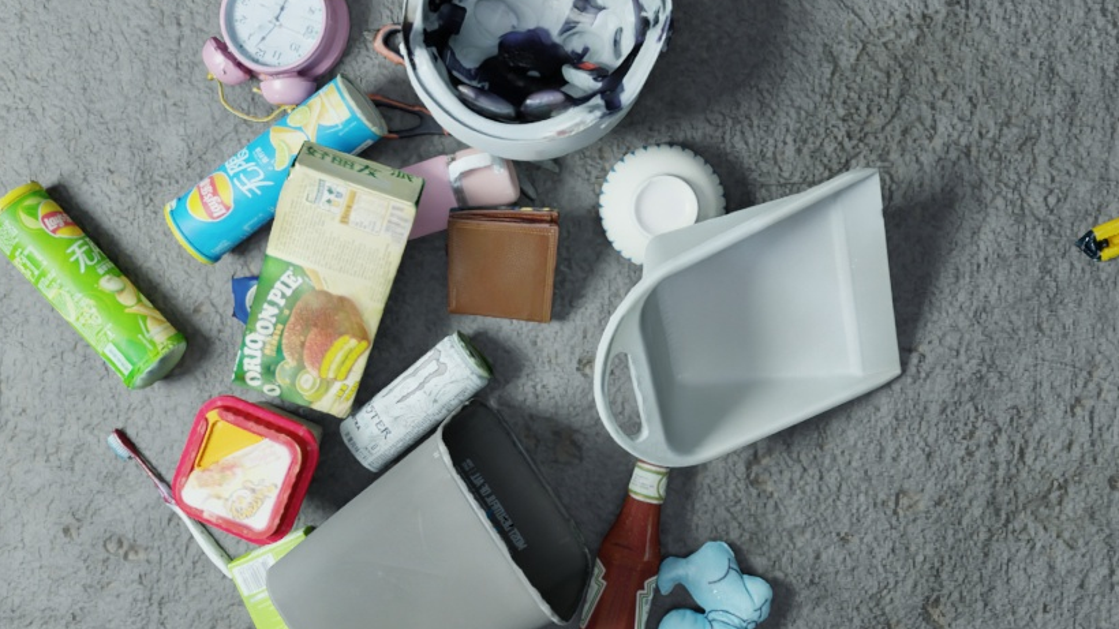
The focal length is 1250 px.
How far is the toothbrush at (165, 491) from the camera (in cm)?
122.0
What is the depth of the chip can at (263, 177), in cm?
115.6
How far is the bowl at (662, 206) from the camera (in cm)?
113.3
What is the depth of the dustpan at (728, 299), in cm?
106.6
